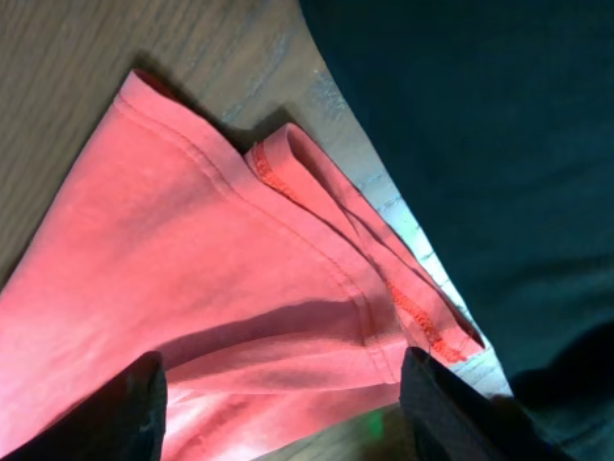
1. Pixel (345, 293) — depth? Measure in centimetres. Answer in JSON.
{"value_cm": 21.2}
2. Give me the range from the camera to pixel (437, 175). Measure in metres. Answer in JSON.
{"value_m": 0.187}
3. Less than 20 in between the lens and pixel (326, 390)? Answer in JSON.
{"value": true}
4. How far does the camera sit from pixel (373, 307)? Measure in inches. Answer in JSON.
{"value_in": 8.3}
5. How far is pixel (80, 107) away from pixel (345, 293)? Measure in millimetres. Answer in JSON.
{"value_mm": 153}
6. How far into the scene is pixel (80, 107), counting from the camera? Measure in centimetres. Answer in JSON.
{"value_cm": 18.8}
